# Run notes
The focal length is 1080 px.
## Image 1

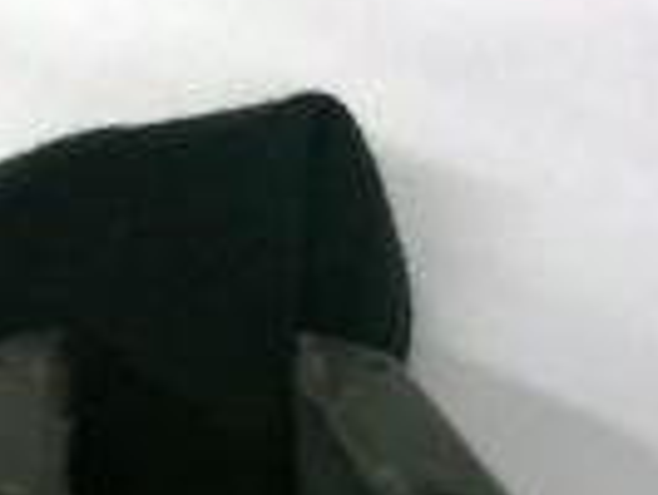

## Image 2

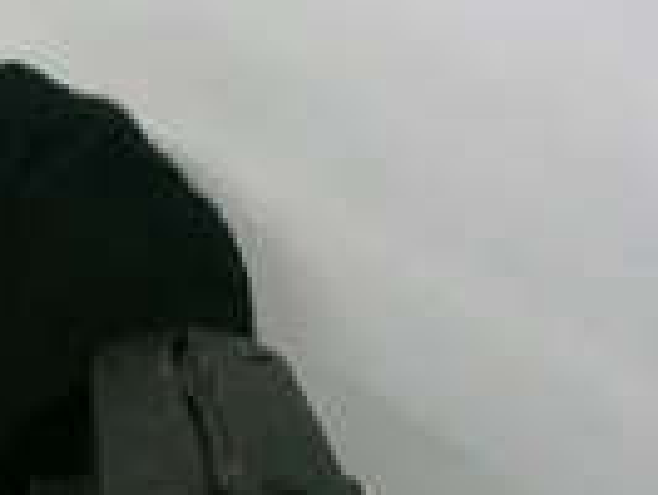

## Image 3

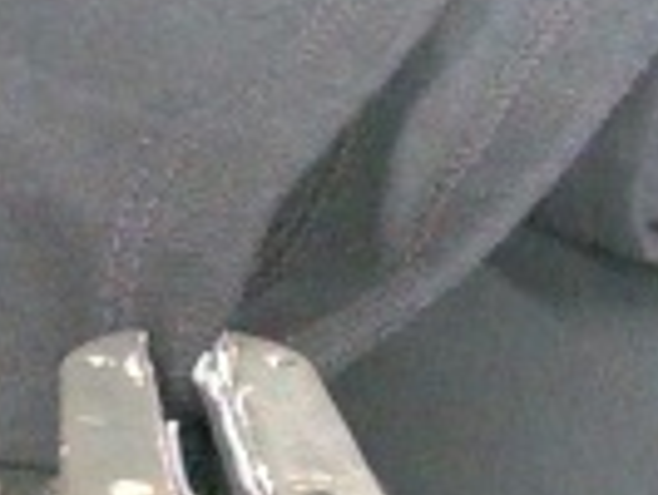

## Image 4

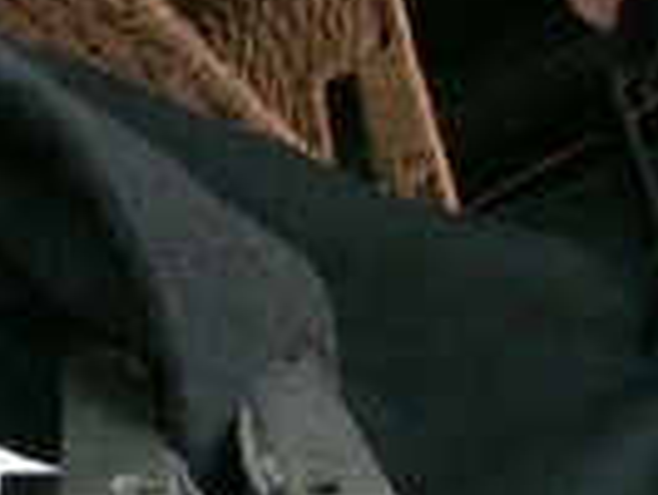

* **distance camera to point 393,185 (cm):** 50.9
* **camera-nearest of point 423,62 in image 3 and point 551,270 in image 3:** point 423,62 in image 3
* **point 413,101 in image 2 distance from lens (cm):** 15.2
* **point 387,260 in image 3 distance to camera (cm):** 13.1
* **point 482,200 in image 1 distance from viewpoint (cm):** 13.8
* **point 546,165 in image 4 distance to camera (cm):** 160.5
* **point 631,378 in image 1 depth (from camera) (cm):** 13.1
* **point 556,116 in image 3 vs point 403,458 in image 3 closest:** point 556,116 in image 3
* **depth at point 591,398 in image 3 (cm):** 21.5
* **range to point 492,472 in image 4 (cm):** 26.0
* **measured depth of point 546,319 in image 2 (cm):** 14.5
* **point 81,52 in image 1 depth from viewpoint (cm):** 14.6
